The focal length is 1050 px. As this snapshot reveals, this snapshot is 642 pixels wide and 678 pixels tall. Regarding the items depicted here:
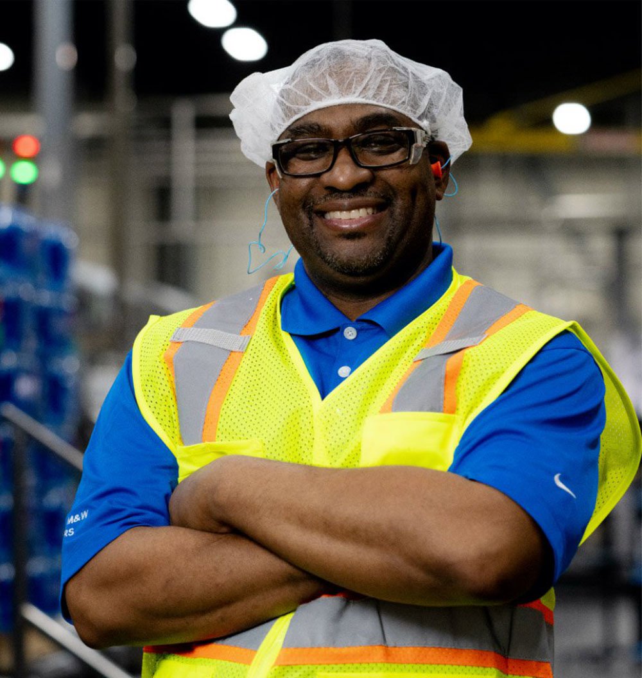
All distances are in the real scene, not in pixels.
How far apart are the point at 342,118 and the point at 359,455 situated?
0.55 meters

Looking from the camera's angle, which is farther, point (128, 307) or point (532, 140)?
point (532, 140)

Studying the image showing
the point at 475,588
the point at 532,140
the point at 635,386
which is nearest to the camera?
the point at 475,588

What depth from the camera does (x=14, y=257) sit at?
18.3ft

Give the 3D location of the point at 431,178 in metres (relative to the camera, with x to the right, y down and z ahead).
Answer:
(0.19, -0.27, 1.78)

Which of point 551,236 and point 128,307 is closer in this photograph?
point 128,307

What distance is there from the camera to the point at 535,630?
1519 millimetres

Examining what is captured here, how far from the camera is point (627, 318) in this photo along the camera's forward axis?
9961 millimetres

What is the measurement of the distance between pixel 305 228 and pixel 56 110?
16.7ft

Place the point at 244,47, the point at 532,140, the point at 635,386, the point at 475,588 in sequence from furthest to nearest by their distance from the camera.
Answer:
the point at 532,140 → the point at 635,386 → the point at 244,47 → the point at 475,588

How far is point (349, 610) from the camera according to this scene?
1.45 metres

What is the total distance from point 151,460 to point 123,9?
568cm

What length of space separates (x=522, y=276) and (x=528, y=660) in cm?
1061

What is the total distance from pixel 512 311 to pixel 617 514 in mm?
6873

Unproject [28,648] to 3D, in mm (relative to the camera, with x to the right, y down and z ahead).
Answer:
(-1465, 1551, 5250)

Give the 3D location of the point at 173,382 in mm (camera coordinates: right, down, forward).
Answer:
(-235, 69, 1672)

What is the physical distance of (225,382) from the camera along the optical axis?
5.40 ft

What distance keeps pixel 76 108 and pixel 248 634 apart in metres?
11.1

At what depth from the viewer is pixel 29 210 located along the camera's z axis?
22.3 feet

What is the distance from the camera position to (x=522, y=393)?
1.48 m

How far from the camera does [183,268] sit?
11594 mm

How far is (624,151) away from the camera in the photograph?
1109cm

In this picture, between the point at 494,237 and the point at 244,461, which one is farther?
the point at 494,237
